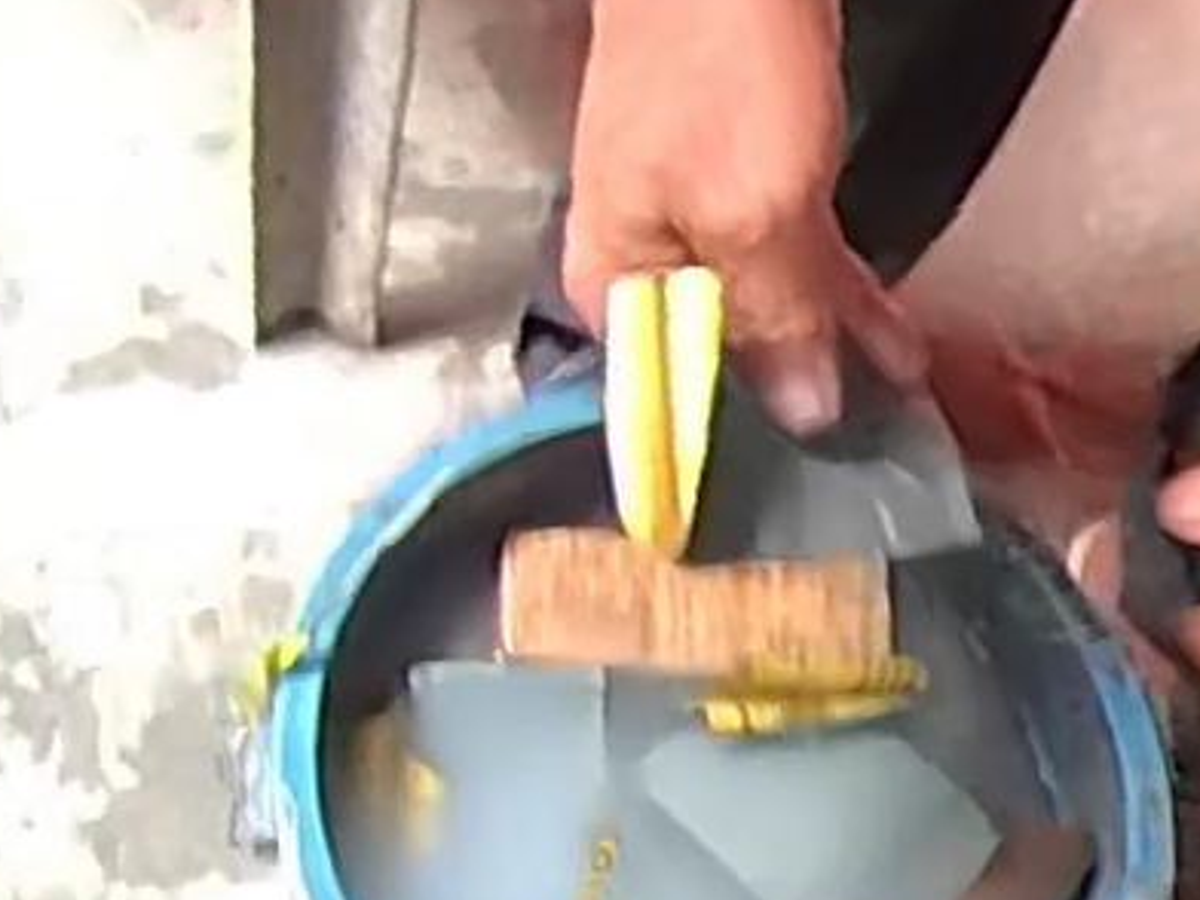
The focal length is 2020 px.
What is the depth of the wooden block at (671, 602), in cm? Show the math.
Edges: (499, 590), (893, 627)
Physical size ≈ 13.2 cm
Size in the image = sqrt((893 - 499)^2 + (627 - 590)^2) = 396 px
Distance = focal length * physical size / size in the image = 2020 * 13.2 / 396 = 67.3 cm
